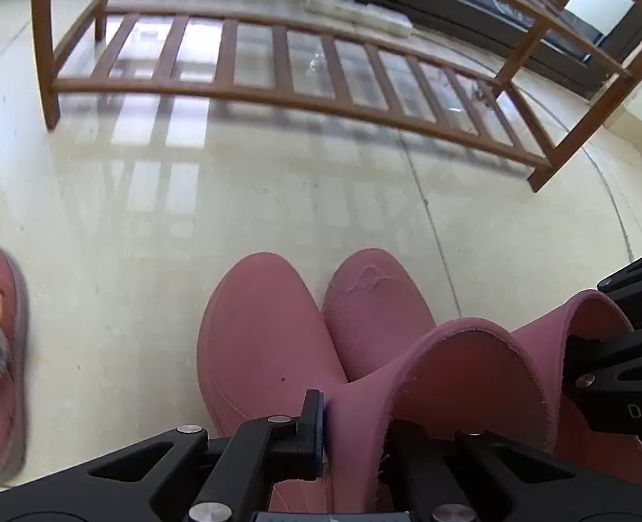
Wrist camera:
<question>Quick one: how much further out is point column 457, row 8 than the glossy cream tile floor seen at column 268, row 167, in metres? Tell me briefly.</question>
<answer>0.365 meters more distance.</answer>
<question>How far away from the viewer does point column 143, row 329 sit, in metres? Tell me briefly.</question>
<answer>Depth: 0.304 meters.</answer>
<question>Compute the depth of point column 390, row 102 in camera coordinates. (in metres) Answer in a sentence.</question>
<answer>I'd say 0.497 meters.</answer>
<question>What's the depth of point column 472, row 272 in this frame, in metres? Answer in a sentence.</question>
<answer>I'd say 0.448 meters.</answer>
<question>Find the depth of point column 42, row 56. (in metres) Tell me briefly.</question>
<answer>Roughly 0.314 meters from the viewpoint.</answer>
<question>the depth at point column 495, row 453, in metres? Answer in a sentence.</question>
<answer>The camera is 0.077 meters from point column 495, row 453.</answer>
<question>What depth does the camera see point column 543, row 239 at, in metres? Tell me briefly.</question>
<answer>Around 0.535 meters.</answer>
